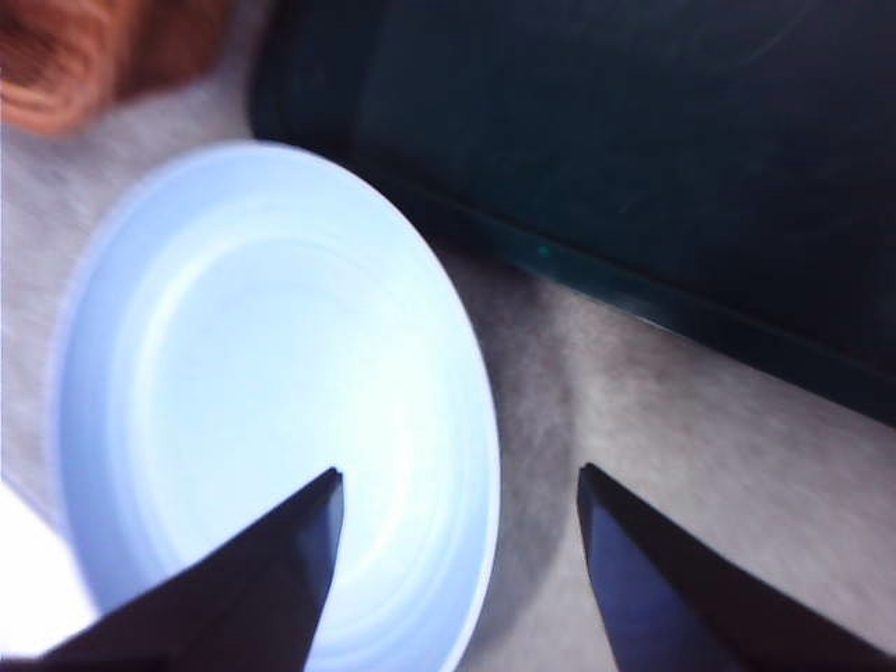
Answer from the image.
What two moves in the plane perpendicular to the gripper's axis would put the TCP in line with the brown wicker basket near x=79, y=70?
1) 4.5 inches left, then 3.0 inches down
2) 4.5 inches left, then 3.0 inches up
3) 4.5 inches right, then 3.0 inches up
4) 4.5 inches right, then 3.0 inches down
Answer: 2
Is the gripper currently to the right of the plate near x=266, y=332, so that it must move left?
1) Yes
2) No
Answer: 1
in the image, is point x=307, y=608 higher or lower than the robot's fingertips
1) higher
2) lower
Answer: 2
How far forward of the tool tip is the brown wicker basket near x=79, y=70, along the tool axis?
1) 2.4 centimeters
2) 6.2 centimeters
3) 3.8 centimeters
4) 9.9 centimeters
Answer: 4
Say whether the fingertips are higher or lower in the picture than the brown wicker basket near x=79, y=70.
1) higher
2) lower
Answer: 2
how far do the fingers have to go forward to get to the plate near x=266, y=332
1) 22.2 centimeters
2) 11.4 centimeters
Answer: 2
